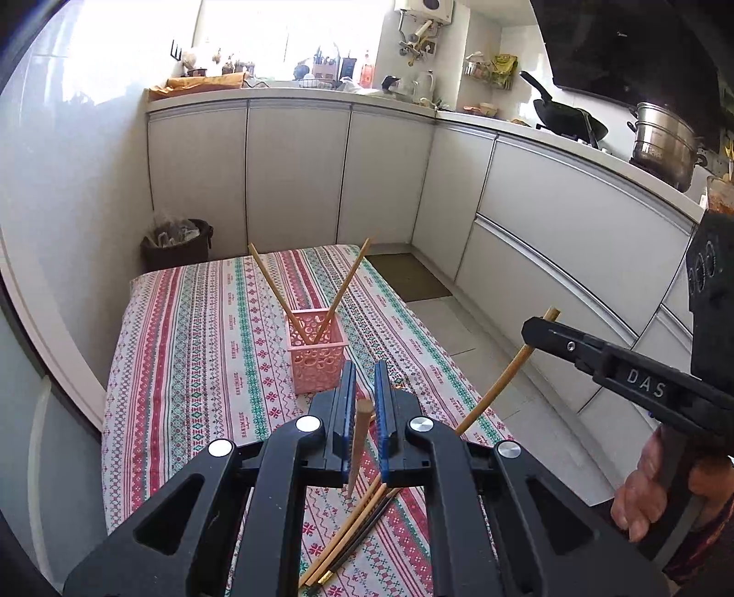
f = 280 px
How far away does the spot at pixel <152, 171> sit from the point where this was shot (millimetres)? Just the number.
761

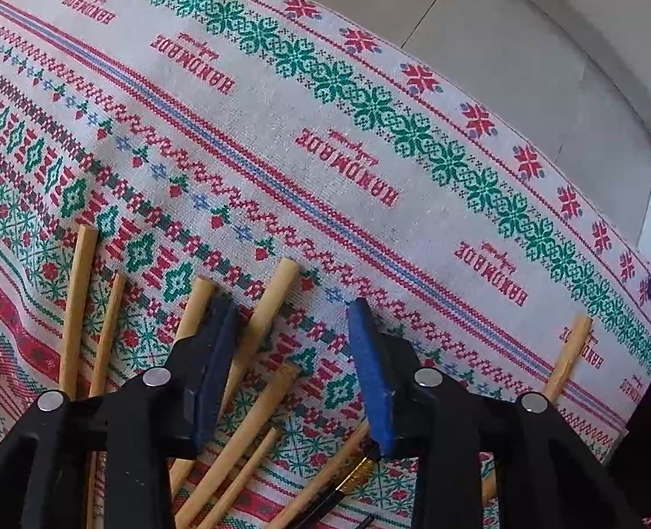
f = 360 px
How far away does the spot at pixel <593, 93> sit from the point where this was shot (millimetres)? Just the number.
483

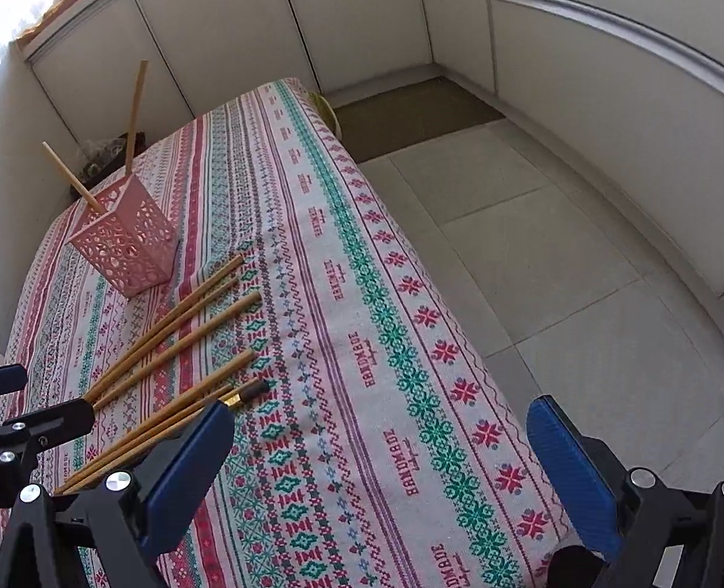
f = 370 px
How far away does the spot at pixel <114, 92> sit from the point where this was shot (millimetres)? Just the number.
813

